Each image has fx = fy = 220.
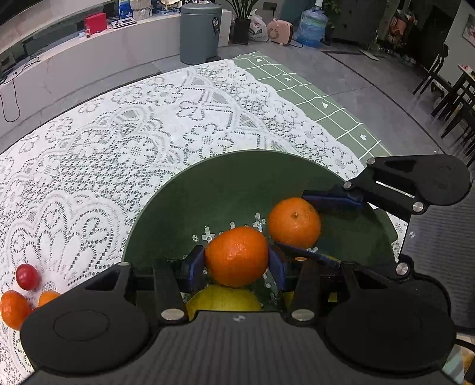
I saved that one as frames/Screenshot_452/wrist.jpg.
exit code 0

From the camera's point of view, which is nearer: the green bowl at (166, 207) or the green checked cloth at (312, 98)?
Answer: The green bowl sits closer.
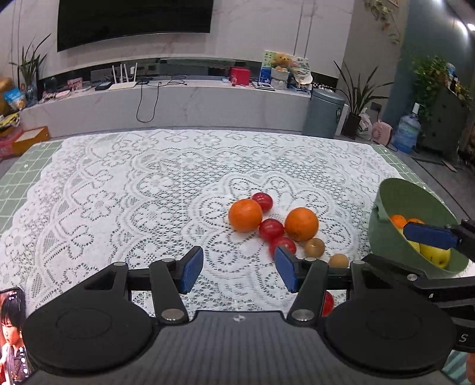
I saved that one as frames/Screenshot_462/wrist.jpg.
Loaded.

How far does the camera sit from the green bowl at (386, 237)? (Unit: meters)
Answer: 0.225 metres.
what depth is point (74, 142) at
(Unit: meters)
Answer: Around 0.436 metres.
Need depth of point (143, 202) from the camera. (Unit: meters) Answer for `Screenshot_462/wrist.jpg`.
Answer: It's about 0.309 metres away.
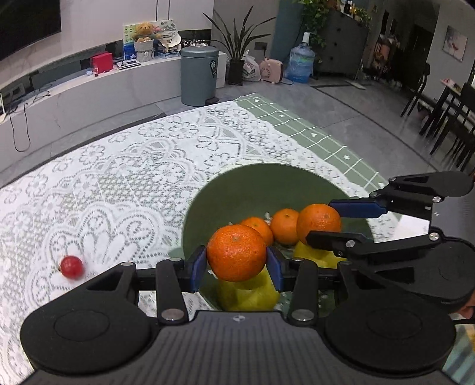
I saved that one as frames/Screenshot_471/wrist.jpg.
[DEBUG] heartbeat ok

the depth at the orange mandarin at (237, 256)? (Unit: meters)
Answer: Roughly 0.135 metres from the viewpoint.
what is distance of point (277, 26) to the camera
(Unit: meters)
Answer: Approximately 1.772 metres.
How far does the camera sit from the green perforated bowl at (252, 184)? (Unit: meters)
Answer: 0.272 metres, roughly.
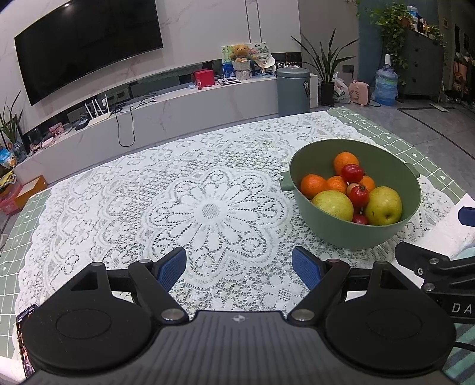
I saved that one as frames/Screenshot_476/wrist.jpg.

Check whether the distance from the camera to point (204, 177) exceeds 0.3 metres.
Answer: yes
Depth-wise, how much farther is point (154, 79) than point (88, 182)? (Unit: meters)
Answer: By about 1.021 metres.
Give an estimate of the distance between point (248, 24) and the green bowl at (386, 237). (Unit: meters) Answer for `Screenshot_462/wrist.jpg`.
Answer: Around 1.730 metres.
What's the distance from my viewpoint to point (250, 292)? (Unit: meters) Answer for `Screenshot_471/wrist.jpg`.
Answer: Point (250, 292) sits about 0.181 metres away.
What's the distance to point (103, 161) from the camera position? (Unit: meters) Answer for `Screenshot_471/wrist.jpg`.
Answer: Around 0.358 metres.
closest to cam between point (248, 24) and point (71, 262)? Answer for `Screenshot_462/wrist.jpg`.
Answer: Pretty sure it's point (71, 262).
